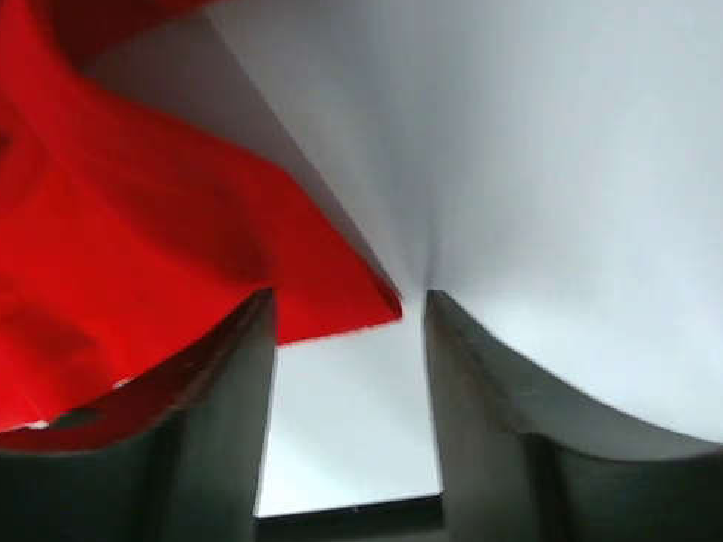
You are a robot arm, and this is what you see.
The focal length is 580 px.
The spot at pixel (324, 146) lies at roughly 0.126 meters from the camera.
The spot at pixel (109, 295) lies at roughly 0.170 meters from the camera.
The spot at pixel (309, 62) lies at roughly 0.116 meters from the camera.
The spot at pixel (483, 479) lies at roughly 0.085 meters from the camera.
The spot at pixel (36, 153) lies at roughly 0.144 meters from the camera.
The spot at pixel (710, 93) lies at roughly 0.107 meters from the camera.
